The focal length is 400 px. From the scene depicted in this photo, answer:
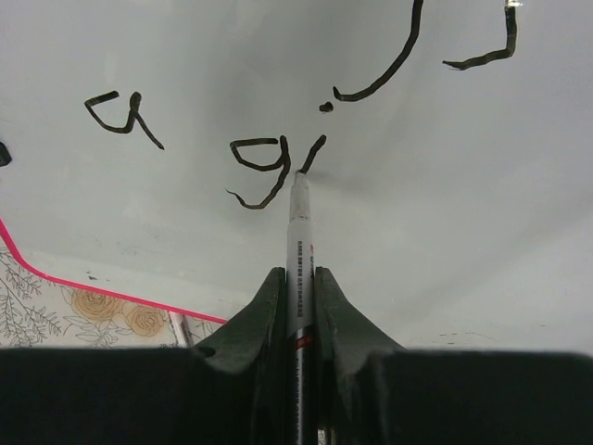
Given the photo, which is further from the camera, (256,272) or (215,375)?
(256,272)

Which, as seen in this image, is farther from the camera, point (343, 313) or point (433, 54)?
point (433, 54)

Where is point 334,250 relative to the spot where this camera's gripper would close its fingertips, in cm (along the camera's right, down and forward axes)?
(1.9, -0.5, 6.8)

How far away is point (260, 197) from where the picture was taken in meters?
0.195

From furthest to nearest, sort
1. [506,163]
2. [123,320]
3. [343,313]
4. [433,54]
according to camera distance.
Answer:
[123,320] > [506,163] > [433,54] > [343,313]

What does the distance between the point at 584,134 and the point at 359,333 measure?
0.122 meters

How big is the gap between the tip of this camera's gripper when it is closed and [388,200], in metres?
0.061

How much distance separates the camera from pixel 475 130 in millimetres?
149

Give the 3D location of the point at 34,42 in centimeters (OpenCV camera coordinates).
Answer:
(-9.7, -6.7, 14.9)

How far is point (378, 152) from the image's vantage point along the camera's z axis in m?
0.164

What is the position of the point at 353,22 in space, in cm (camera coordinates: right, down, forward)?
(1.8, -6.3, 12.7)

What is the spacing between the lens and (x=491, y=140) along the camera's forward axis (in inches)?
5.94

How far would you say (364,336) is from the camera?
83 mm

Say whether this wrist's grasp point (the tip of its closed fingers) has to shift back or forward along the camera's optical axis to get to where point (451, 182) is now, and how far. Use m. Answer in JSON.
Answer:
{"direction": "forward", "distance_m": 0.020}

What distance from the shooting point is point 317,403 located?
0.304 feet

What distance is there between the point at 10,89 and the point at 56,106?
19 mm

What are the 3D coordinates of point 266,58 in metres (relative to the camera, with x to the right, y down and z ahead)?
(-0.010, -0.057, 0.141)

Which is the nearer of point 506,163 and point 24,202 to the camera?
point 506,163

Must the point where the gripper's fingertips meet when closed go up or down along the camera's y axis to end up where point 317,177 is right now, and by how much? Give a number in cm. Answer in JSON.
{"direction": "up", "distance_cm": 4.0}

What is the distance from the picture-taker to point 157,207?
8.35 inches

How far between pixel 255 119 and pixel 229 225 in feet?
0.234

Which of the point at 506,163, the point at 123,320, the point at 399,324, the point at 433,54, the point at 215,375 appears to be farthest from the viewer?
the point at 123,320

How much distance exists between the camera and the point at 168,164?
0.613 feet

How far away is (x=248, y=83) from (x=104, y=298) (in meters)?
0.242

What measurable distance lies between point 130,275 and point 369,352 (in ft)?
0.772

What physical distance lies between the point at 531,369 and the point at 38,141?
216 mm

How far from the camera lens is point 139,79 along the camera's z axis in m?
0.155
